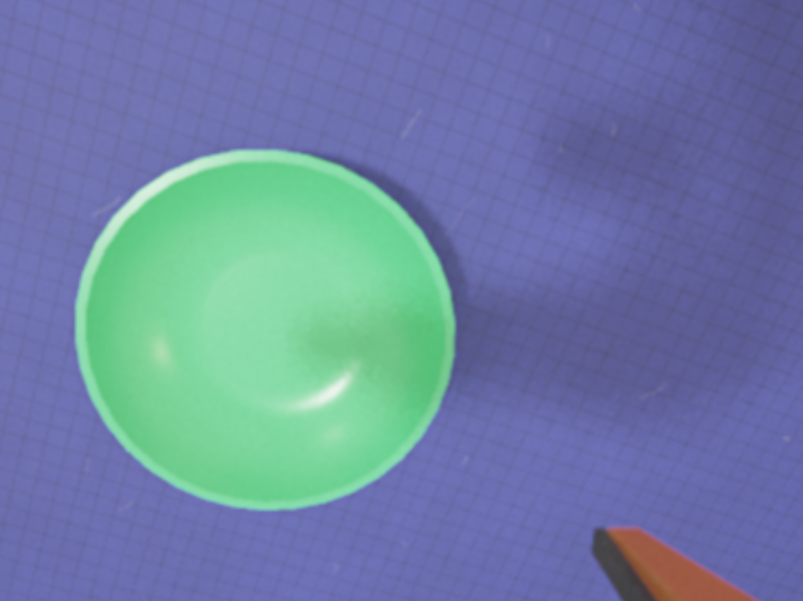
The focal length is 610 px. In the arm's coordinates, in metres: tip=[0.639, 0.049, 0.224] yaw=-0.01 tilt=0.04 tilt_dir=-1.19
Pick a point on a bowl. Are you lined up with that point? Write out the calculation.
Bowl: pixel (264, 330)
Going straight down, the gripper lands at: (313, 319)
Offset right in the picture ≈ -0.019 m
Offset up in the picture ≈ -0.004 m
Picture right, in the arm's axes = (cos(yaw), sin(yaw)) = (cos(-0.01), sin(-0.01)) = (1.000, -0.010)
Picture up, in the arm's axes = (-sin(yaw), cos(yaw)) = (0.010, 1.000)
Move = offset right × picture right + offset up × picture up = -0.019 × (1.000, -0.010) + (-0.004) × (0.010, 1.000) = (-0.019, -0.004) m
New position = tip + move = (0.639, 0.049) + (-0.019, -0.004) = (0.620, 0.045) m
Distance to move = √((-0.019)² + (-0.004)²) = 0.019 m
Lined up (within 0.02 m)? 0.019 < 0.02, so yes
